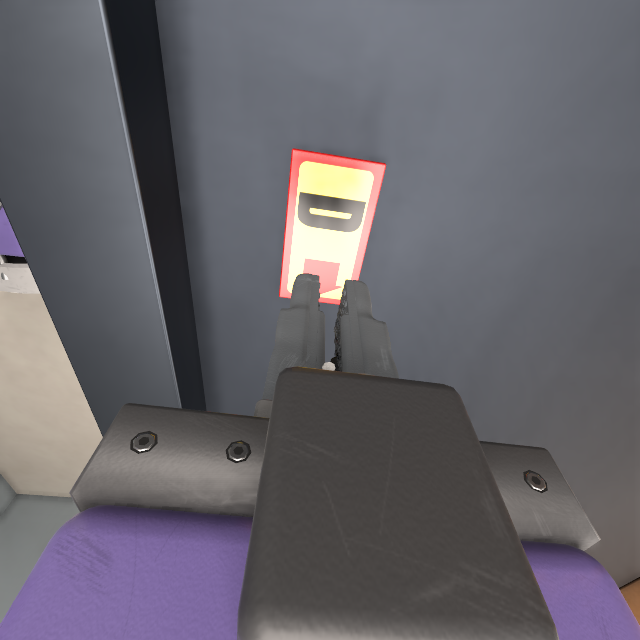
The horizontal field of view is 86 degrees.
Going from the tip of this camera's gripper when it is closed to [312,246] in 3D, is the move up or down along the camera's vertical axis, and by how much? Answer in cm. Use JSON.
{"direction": "up", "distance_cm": 4.1}

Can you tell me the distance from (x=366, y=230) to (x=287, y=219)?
0.05m

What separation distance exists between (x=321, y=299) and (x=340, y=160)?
95 mm

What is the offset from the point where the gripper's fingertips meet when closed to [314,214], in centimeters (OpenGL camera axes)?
(-0.7, 5.8, -5.6)

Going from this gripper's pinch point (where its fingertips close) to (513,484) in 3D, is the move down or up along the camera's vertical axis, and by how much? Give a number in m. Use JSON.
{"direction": "down", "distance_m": 0.041}

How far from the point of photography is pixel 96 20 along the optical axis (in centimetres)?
12.6

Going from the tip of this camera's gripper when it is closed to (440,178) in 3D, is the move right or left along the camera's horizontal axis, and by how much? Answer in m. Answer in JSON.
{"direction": "right", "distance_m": 0.069}

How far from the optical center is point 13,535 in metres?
1.79

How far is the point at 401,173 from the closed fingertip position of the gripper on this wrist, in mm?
102

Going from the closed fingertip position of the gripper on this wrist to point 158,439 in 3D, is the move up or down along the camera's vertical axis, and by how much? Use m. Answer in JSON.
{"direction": "down", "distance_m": 0.031}

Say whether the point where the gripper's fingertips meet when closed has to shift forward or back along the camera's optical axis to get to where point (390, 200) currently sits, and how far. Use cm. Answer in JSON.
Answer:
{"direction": "forward", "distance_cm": 5.4}

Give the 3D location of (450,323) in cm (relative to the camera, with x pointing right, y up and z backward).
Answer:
(10.3, -0.3, -26.8)

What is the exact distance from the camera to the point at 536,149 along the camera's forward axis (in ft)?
0.64

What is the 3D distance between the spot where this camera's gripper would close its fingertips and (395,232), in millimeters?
95

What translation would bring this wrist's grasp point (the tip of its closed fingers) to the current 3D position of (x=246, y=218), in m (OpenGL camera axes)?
(-0.051, 0.058, -0.062)

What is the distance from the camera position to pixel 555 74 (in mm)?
174

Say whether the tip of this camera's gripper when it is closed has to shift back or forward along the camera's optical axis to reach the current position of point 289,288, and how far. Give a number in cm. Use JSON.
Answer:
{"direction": "forward", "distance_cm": 8.8}

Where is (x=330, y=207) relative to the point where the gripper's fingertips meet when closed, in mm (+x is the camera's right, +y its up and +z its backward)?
(3, 62, -53)

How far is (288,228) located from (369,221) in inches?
2.04

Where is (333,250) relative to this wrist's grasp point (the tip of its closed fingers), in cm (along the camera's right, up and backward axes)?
(0.6, 3.9, -7.0)
